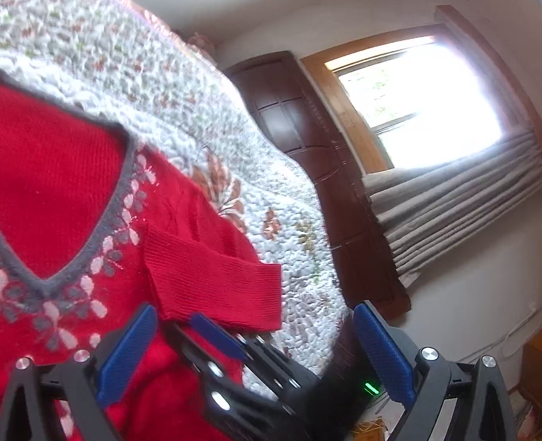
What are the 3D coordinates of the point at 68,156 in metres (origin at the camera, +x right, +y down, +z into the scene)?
(-0.149, -0.051, 0.132)

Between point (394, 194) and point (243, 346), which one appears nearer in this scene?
point (243, 346)

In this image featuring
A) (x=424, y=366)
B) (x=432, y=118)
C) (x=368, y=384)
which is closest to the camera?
(x=424, y=366)

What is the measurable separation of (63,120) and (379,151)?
1479 millimetres

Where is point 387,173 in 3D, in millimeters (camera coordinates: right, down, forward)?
(587, -238, 1117)

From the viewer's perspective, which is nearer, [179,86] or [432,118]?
[179,86]

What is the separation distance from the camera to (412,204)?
1091 mm

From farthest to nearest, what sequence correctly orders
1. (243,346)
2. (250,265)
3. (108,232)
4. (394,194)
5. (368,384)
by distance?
(394,194)
(250,265)
(243,346)
(108,232)
(368,384)

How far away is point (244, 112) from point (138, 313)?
486 mm

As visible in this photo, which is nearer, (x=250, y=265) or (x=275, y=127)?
(x=250, y=265)

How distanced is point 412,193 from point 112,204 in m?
1.264

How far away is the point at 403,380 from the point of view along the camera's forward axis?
64 mm

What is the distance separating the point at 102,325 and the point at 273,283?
300mm

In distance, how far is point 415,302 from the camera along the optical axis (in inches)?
44.96

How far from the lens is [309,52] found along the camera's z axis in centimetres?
145.2

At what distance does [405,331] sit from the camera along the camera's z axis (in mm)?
1138

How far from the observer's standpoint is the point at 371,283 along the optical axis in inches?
44.81

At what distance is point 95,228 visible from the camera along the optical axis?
146 millimetres

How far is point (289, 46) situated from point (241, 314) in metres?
1.875

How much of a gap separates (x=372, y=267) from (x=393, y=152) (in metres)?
0.748

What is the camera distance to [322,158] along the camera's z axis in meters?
1.277

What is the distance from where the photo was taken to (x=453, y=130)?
4.032 feet

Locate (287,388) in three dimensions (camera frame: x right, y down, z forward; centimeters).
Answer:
(1.5, 13.1, 15.9)
